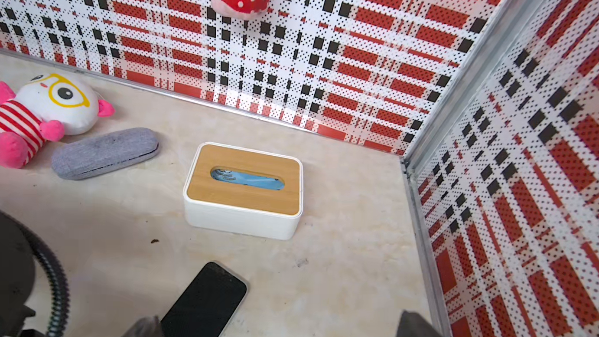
Would the grey oval case at pixel (103, 153) go between two walls 1.6 in apart? Answer yes or no.
No.
What distance separates the phone at pixel (196, 319) from the camera in inches?
Close to 14.4 in.
Measure how far the phone at pixel (196, 319) and the grey oval case at pixel (103, 153) are from each other. I need it in inches.
Looks like 11.4 in.
